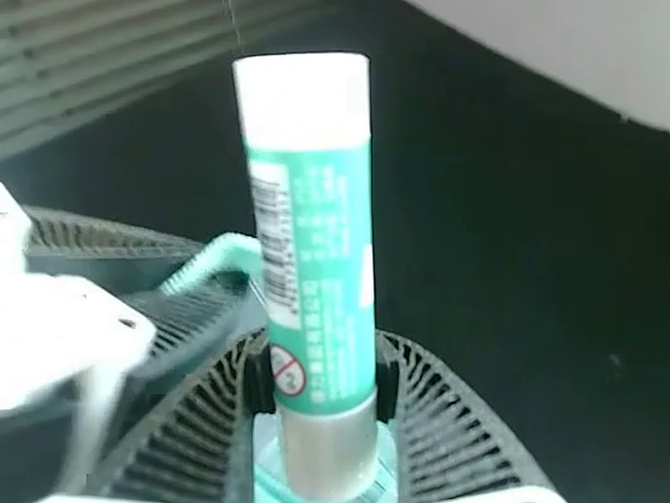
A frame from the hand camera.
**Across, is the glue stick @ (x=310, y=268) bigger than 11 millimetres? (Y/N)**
Y

